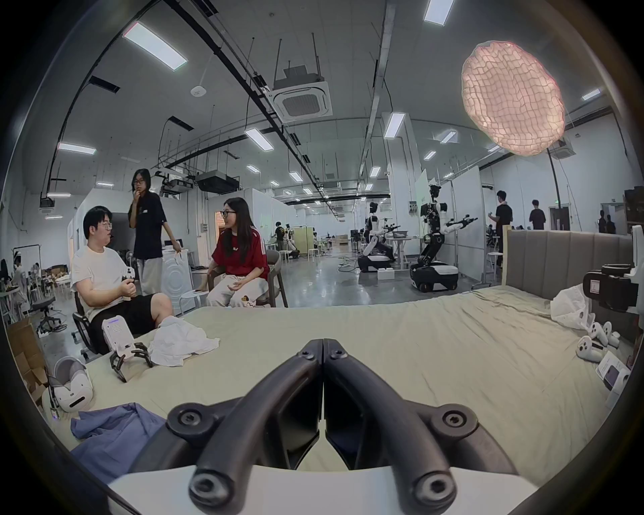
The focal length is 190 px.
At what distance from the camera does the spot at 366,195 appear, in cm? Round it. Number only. 698
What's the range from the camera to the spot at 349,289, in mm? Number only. 3035
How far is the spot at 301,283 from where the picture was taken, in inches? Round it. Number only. 148
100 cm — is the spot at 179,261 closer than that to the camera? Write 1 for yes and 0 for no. 0
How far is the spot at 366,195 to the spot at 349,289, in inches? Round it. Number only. 200
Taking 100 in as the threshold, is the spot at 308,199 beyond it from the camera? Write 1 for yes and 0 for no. 1
